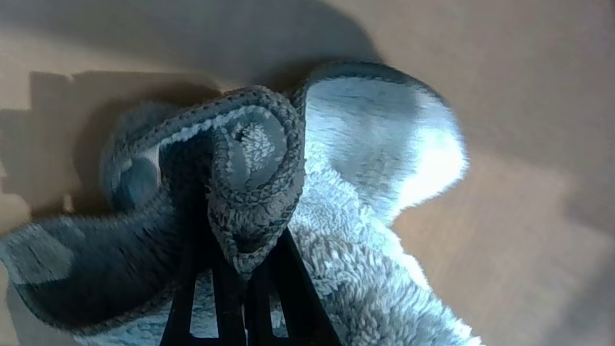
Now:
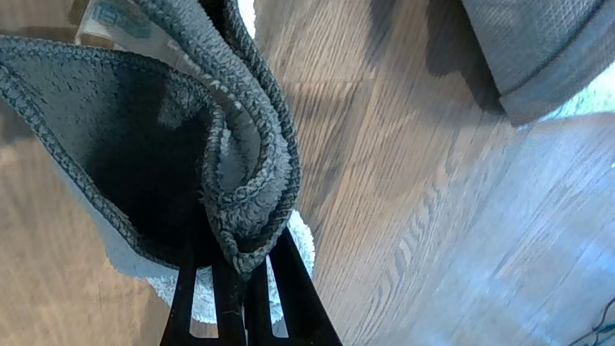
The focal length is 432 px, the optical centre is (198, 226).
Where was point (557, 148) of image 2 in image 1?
out of view
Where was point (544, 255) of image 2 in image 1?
out of view
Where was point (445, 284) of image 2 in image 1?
out of view
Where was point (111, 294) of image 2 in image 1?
out of view
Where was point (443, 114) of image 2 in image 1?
out of view
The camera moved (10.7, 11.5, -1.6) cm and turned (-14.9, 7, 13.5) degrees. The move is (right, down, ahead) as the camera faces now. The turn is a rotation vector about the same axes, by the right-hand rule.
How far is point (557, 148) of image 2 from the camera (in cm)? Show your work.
Same point in image 1: out of view, so can't triangulate
Estimated depth ~ 48.7 cm
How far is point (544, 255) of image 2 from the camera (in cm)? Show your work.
Same point in image 1: out of view, so can't triangulate
Estimated depth ~ 65.6 cm
